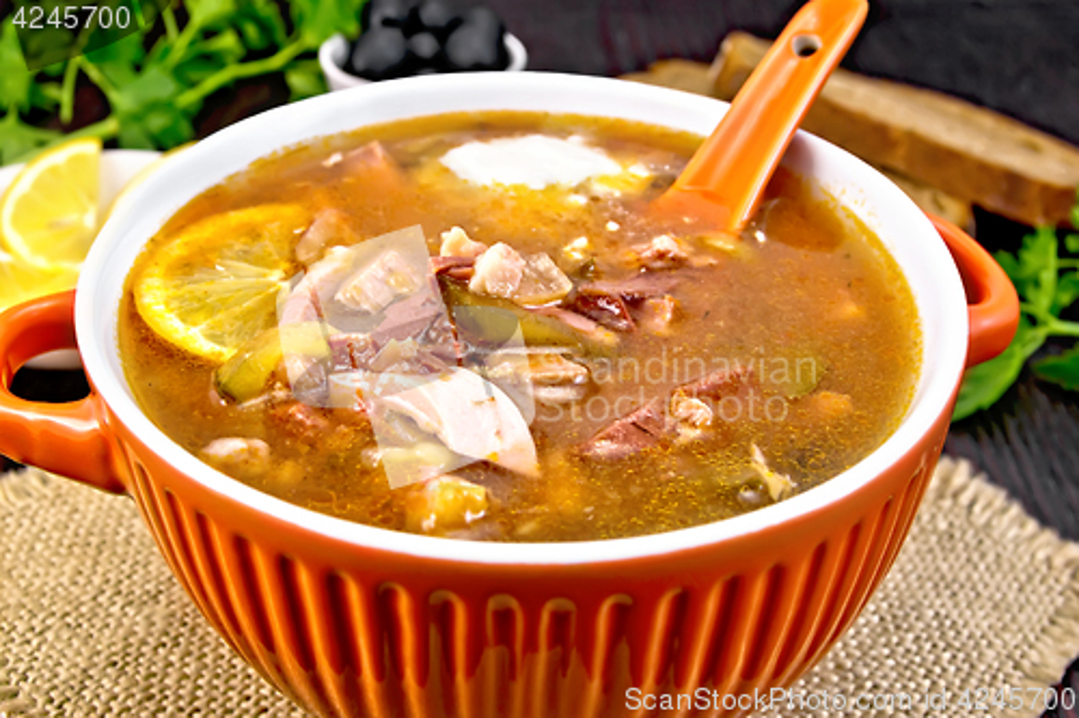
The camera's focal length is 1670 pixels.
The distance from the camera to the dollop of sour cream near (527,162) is 34 cm.
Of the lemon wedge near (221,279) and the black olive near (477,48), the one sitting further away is the black olive.
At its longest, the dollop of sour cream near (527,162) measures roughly 4 cm.
